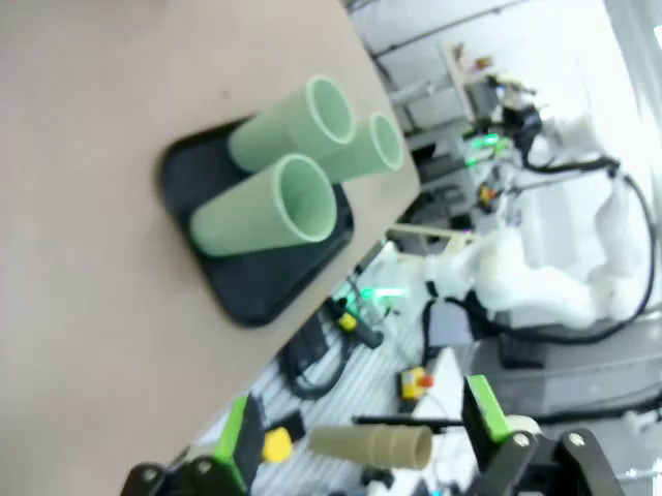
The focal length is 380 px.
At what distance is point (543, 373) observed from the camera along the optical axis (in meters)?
2.930

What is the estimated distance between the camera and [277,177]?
1.103 ft

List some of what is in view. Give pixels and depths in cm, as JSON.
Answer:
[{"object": "cups", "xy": [274, 207], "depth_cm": 33.4}]

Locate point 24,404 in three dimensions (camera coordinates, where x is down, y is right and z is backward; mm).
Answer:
(138, -282, -241)

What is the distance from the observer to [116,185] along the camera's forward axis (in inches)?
14.25

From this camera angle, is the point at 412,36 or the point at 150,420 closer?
the point at 150,420

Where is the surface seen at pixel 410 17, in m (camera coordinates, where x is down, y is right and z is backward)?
(-1.645, 0.543, -2.214)

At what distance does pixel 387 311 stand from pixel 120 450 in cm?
76.7

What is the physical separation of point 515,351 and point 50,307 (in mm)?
3197

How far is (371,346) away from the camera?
35.88 inches

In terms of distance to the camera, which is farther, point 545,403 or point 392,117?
point 545,403

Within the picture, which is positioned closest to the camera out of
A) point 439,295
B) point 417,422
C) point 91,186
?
point 91,186

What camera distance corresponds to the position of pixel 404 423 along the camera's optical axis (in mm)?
675

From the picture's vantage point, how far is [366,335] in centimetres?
88.7

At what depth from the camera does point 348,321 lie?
2.766ft

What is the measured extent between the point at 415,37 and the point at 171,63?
7.676ft

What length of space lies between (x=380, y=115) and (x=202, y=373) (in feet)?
1.420

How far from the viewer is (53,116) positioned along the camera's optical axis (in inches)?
11.90
